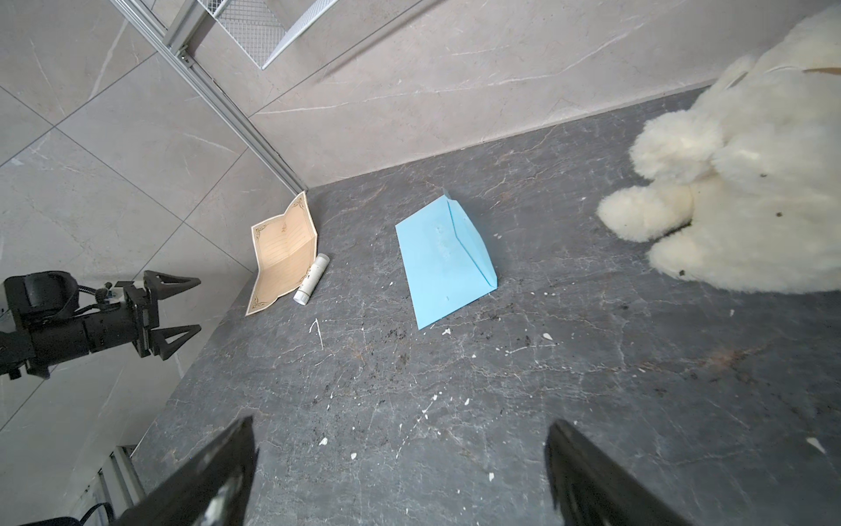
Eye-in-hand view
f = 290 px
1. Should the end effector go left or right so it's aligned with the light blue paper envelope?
Right.
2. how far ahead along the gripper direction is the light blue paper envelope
11.5 inches.
